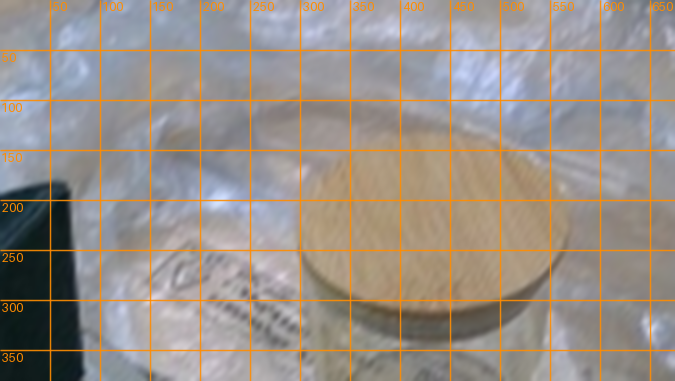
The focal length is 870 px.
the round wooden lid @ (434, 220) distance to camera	21.4 centimetres
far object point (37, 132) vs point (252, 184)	point (252, 184)
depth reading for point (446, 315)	19.2 centimetres
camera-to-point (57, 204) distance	9.3 centimetres
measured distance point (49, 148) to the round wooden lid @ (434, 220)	15.8 centimetres
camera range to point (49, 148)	30.5 centimetres
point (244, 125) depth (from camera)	38.6 centimetres
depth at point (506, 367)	21.5 centimetres
